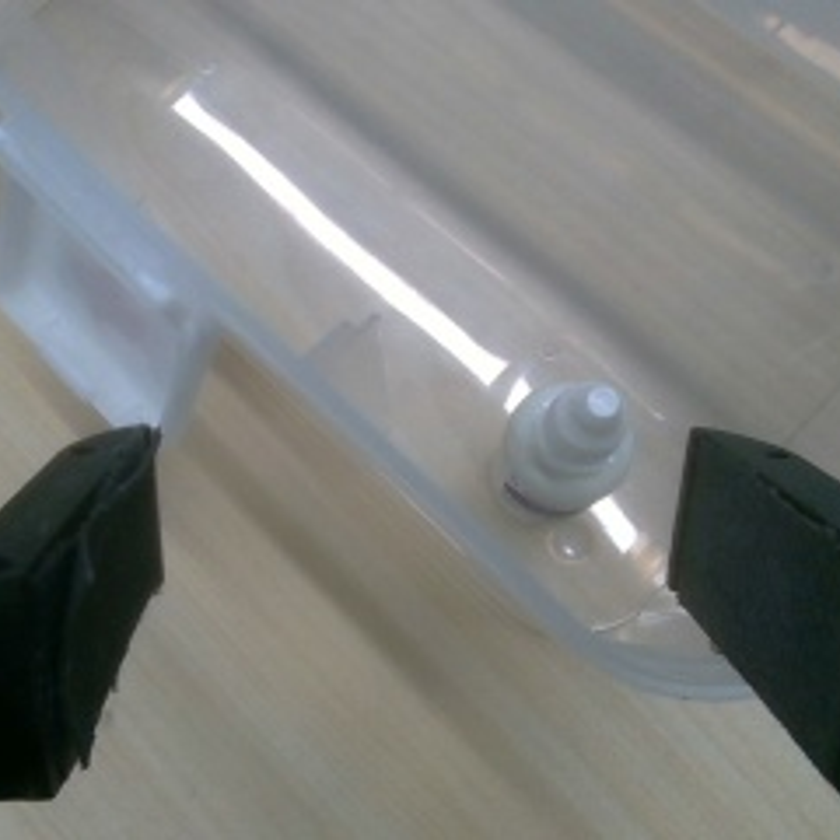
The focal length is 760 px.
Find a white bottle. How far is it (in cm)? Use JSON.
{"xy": [572, 442], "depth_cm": 16.3}
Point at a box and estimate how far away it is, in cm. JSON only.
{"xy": [726, 204], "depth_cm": 25.1}
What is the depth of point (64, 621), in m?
0.070
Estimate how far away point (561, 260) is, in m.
0.251
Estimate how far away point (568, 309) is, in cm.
24.7
